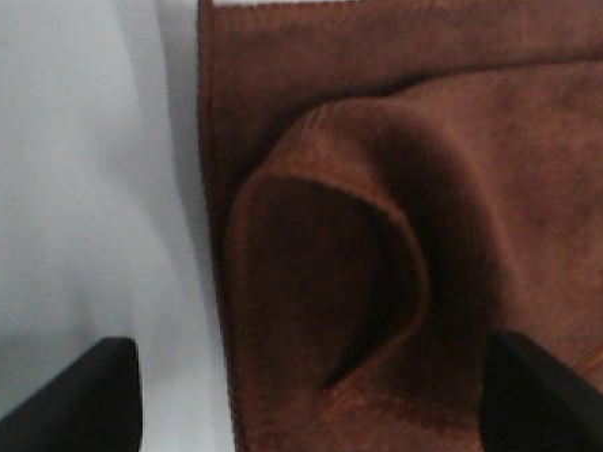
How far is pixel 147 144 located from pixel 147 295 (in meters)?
0.032

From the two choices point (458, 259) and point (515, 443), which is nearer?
point (515, 443)

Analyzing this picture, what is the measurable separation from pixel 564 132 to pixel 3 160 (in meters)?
0.126

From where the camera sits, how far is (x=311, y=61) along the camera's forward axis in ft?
0.467

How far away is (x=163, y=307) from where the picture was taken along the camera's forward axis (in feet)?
0.471

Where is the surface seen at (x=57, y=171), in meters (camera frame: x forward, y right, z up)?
(0.133, -0.048, 0.011)

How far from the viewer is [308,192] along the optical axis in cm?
14.0

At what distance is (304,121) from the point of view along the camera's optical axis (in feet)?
0.447

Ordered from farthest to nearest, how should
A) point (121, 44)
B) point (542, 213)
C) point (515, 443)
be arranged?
point (542, 213) > point (121, 44) > point (515, 443)

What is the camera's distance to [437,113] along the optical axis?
0.144m

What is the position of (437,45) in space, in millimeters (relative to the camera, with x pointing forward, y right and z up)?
(154, 32, 42)

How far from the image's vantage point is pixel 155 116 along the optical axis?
0.139 meters

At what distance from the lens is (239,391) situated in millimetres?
139

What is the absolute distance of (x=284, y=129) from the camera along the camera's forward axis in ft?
0.458

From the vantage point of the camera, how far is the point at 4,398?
0.132 meters

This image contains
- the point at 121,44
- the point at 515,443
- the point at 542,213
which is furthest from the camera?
the point at 542,213

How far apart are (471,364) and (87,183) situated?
0.299ft

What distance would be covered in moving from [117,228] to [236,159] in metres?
0.028

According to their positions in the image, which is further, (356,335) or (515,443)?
(356,335)

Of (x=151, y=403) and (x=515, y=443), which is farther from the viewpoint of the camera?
(x=151, y=403)

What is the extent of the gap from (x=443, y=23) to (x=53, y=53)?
8.5cm

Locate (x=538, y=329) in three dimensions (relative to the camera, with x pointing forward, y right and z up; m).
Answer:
(0.159, 0.056, -0.024)

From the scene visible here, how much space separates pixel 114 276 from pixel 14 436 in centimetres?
5.6
